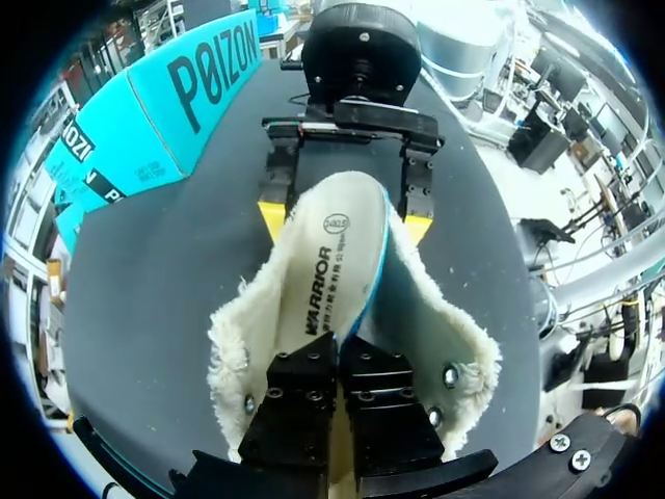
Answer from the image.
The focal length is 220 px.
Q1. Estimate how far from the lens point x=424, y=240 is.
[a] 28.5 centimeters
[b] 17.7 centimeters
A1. [b]

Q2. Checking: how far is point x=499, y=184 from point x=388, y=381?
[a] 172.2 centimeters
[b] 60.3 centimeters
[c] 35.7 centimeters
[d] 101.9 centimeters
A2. [a]

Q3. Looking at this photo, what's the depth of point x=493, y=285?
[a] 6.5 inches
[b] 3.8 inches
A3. [a]

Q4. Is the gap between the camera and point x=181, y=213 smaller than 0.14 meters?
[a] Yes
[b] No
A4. [b]

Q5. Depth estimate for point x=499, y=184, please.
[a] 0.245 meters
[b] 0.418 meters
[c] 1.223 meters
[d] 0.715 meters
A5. [c]

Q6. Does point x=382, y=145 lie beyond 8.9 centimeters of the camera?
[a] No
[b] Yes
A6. [b]

